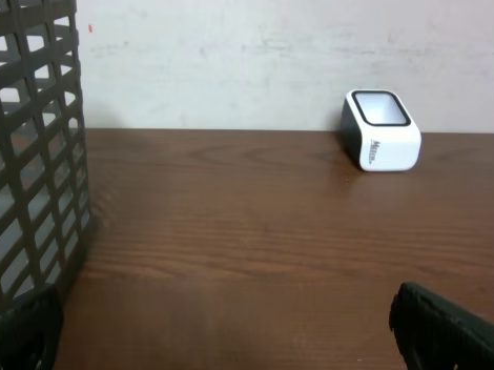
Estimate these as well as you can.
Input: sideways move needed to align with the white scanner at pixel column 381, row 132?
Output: right by 20.9 cm
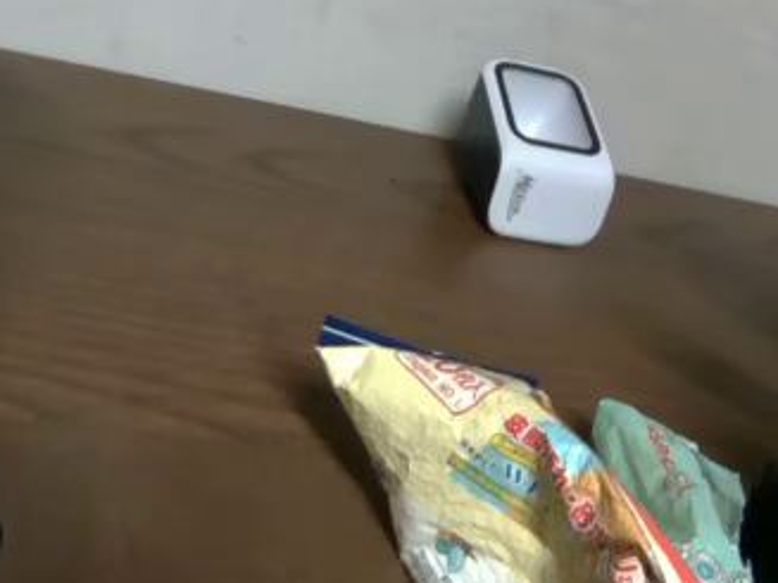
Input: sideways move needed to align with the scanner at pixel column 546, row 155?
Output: right by 11.6 cm
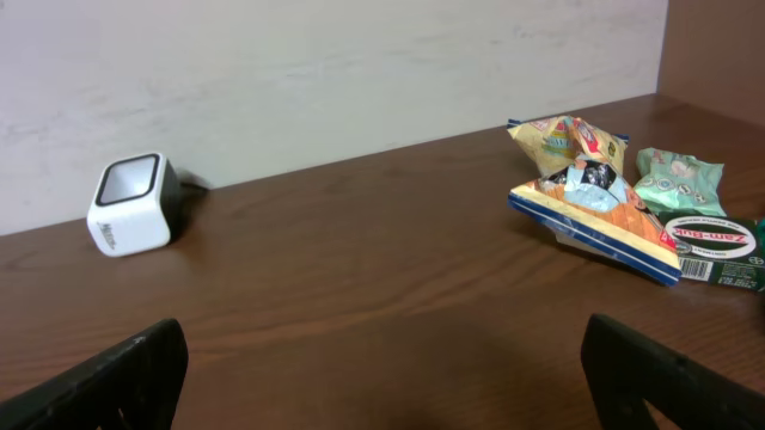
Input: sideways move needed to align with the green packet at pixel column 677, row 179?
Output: right by 28.2 cm
